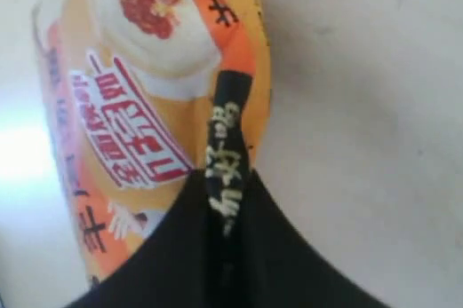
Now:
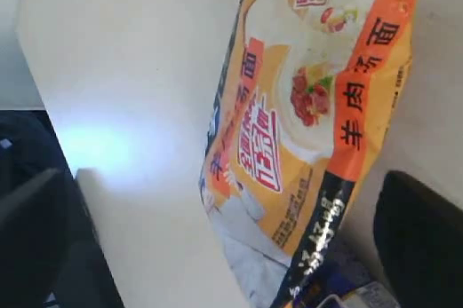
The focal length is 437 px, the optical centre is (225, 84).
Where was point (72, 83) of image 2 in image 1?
out of view
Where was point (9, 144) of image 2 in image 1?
out of view
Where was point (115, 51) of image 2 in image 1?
[9, 63]
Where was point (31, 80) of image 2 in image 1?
out of view
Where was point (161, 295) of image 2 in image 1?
out of view
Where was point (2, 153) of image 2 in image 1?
out of view
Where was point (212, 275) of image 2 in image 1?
out of view
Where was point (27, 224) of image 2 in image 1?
on the gripper
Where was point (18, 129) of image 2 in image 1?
out of view
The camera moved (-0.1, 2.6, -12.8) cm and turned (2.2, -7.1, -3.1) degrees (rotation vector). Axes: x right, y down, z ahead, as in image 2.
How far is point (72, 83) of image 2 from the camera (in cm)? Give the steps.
Match in image 1: out of view, so can't triangulate
Depth ≈ 60.2 cm
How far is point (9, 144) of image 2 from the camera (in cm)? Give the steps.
Match in image 1: out of view, so can't triangulate
Depth ≈ 135.0 cm
